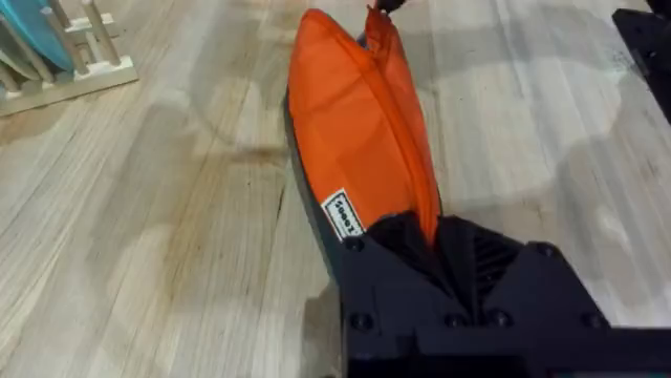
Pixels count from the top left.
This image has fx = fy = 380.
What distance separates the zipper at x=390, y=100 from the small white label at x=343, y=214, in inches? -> roughly 2.7in
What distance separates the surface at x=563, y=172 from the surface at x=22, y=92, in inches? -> roughly 17.9in
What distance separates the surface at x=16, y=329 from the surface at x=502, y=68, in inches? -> roughly 18.3in
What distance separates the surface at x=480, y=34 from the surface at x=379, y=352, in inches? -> roughly 17.3in
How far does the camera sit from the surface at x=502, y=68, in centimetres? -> About 41.0cm.
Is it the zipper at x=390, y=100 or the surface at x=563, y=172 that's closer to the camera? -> The zipper at x=390, y=100.
